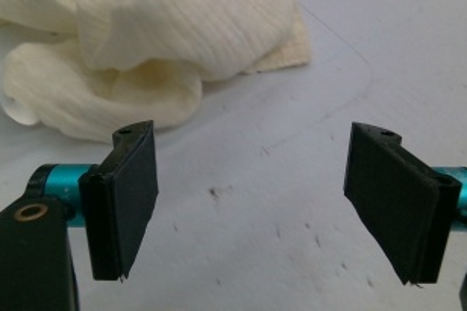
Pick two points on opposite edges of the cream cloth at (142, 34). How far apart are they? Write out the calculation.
Physical size ≈ 18.0 cm
Opposite edges: (5, 66), (295, 0)
Size in pixels = √((295 - 5)² + (66 - 0)²) = 297 px
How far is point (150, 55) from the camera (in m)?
0.170
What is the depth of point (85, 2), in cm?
16.8
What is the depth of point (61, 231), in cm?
6.1
